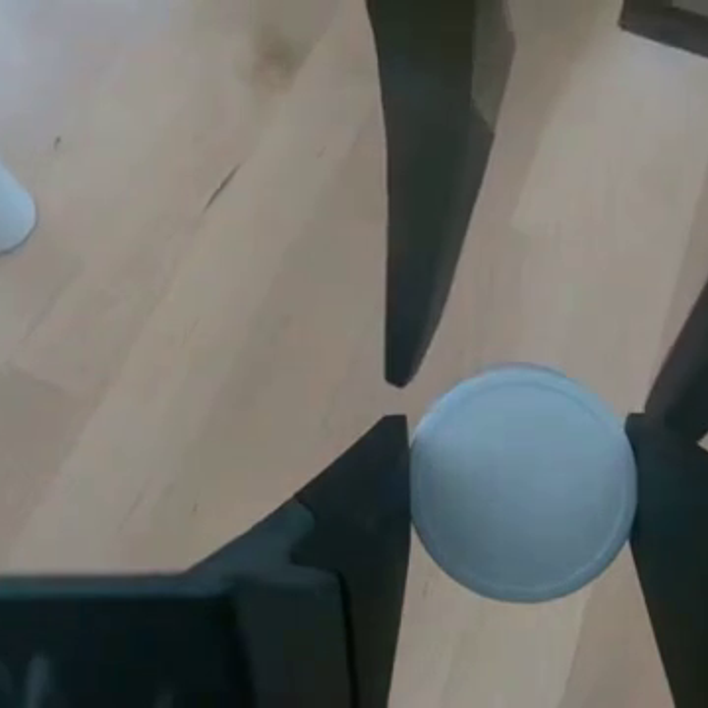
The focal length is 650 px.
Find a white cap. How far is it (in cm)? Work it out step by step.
Location: (522, 451)
Edge pixels: (524, 364), (524, 600)
Apparent span = 600 - 364 = 236 px
Physical span ≈ 3.8 cm
Depth = focal length × physical span / apparent span = 650 × 3.8 / 236 = 10.5 cm
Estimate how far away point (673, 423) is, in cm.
11.6
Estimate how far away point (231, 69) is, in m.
0.356
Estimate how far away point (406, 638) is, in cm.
27.0
